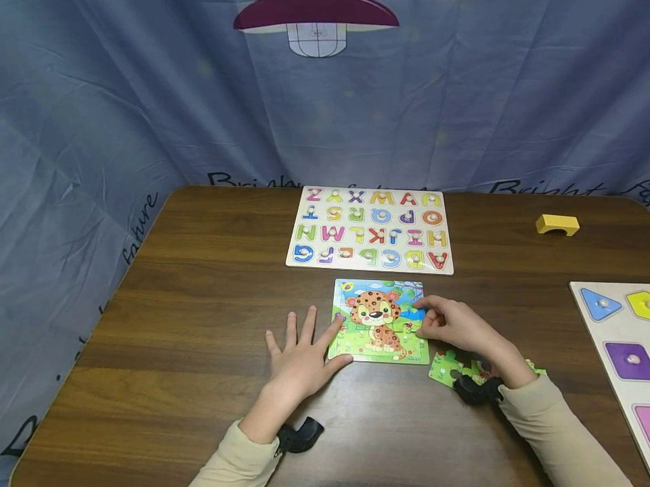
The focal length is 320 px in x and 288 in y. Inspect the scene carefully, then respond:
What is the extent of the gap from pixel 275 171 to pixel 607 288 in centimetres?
65.6

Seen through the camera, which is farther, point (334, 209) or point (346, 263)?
point (334, 209)

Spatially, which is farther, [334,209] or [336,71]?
[334,209]

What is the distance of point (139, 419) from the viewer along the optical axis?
0.445 meters

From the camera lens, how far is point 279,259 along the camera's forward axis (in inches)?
23.31

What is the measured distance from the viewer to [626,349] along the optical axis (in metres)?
0.438

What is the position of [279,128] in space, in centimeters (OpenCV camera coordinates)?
(-7.6, -21.7, 55.0)

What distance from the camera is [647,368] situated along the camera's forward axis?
0.423 m

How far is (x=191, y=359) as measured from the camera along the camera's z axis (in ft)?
1.601

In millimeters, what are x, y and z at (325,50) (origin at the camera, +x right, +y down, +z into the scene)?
(1, -291, 434)

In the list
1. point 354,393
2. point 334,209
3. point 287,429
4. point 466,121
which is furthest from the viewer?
point 334,209

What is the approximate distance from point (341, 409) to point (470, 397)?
17.1 cm

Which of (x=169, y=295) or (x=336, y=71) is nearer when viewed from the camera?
(x=336, y=71)

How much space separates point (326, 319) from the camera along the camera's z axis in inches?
20.00

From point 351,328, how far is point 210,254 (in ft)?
1.016

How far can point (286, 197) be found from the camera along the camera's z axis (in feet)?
2.242

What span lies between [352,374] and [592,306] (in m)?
0.403

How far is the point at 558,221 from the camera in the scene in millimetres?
574

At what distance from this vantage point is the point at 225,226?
653mm

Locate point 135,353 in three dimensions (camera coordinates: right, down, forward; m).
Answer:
(-0.284, 0.185, 0.499)

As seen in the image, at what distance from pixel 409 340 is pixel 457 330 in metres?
0.090

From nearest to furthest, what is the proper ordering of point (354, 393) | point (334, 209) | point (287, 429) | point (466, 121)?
point (287, 429), point (354, 393), point (466, 121), point (334, 209)

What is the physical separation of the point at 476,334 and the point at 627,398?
24.2 cm
